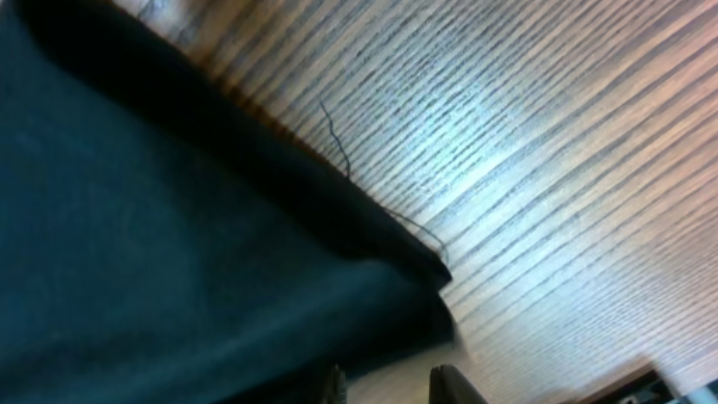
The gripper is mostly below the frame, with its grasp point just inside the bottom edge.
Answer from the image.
left or right of the jaws: the dark fabric at (175, 265)
Left
How far should the end effector advance along its axis to be level with the dark fabric at (175, 265) (inches)?
2 in
